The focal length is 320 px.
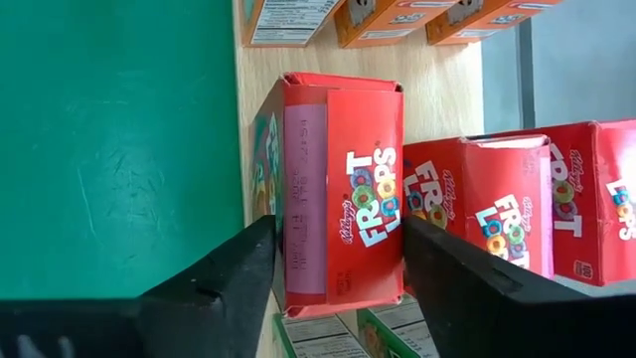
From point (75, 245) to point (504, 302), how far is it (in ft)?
0.832

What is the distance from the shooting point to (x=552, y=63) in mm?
1366

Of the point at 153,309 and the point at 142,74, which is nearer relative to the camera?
the point at 153,309

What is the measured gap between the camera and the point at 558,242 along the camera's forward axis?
15.4cm

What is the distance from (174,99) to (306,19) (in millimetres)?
118

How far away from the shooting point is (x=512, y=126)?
4.309 feet

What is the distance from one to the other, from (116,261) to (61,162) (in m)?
0.075

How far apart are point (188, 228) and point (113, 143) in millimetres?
77

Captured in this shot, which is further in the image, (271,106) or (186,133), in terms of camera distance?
(186,133)

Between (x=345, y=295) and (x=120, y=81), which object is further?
(x=120, y=81)

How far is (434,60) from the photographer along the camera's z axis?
9.69 inches

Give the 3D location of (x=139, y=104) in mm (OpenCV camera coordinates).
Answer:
(-123, -52, 226)

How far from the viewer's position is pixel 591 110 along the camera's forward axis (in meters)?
1.443

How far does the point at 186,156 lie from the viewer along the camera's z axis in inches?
9.29

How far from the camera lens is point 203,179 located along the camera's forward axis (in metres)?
0.240

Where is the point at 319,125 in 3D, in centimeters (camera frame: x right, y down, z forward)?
(0.1, -1.5, 9.1)

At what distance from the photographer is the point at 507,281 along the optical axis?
6.4cm

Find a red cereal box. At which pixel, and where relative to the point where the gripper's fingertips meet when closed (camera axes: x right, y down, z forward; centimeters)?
(338,189), offset (-0.4, -1.5, -1.6)
